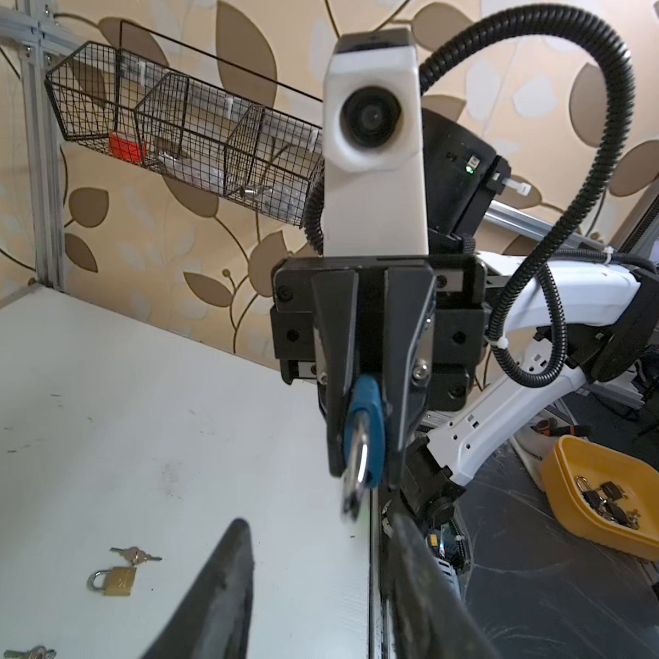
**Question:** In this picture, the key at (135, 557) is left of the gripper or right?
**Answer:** left

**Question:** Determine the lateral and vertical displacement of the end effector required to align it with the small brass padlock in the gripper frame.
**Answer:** 21.6 cm left, 31.5 cm down

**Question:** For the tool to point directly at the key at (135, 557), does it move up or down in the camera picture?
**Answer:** down

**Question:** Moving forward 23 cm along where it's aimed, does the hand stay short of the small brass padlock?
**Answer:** no

